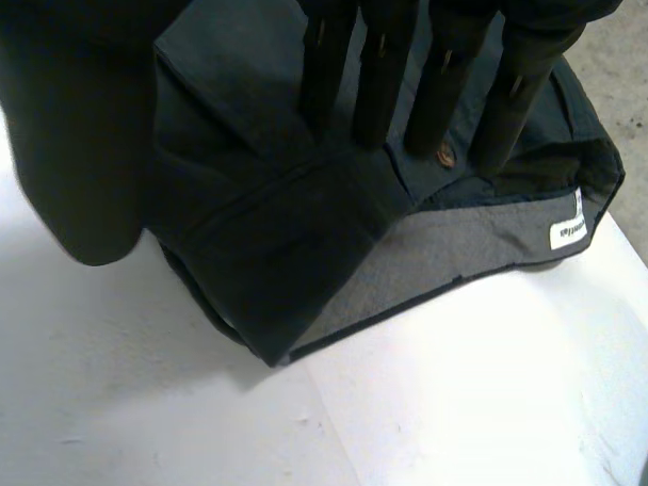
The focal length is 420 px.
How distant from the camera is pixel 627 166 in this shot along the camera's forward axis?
0.518 metres

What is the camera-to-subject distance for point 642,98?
0.497 metres

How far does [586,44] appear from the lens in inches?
20.68

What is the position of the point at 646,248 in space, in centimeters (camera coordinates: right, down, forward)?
(40.0, 0.7, 52.1)

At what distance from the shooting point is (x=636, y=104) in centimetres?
50.2

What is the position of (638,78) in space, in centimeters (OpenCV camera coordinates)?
(37.3, -19.5, 49.6)

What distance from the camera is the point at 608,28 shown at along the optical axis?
0.508 metres

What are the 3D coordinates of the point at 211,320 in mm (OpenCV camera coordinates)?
(-38, 26, 142)

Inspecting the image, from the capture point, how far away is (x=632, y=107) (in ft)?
1.658

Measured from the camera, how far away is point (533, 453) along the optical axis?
0.660 feet

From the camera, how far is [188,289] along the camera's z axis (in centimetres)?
14.1

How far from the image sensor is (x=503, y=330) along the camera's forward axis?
22.8 centimetres
